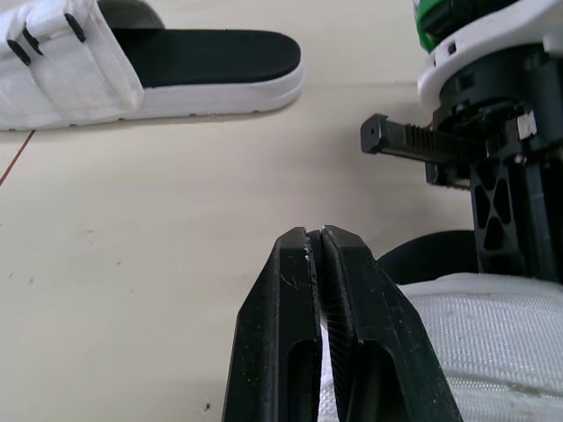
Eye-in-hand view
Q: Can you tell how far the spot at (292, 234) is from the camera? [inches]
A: Roughly 3.4 in from the viewpoint.
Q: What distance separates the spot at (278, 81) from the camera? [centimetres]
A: Roughly 23.4 cm.
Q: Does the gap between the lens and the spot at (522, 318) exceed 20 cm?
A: no
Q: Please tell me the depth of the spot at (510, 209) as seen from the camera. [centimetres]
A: I'd estimate 11.6 cm.
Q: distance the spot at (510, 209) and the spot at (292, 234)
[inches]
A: I'd say 3.2 in.
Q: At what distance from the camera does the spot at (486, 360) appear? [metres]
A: I'd say 0.083 m.
